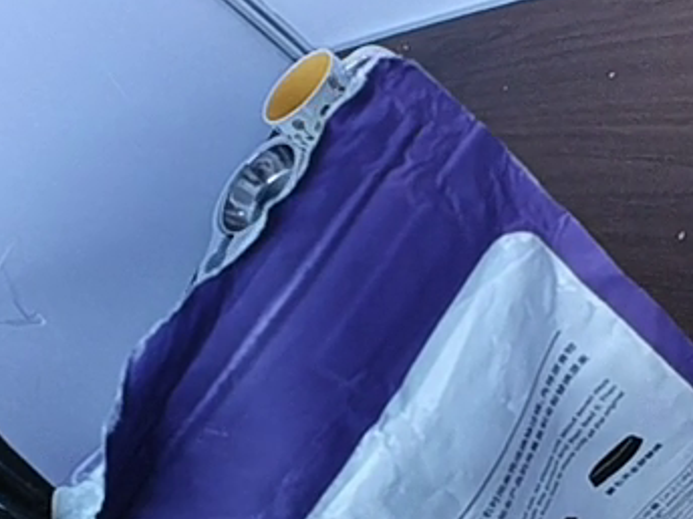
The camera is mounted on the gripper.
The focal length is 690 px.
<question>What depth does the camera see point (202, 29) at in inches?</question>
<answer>35.3 inches</answer>
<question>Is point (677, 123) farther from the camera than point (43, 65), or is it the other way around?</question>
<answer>point (43, 65)</answer>
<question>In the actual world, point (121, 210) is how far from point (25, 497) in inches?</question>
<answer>28.4 inches</answer>
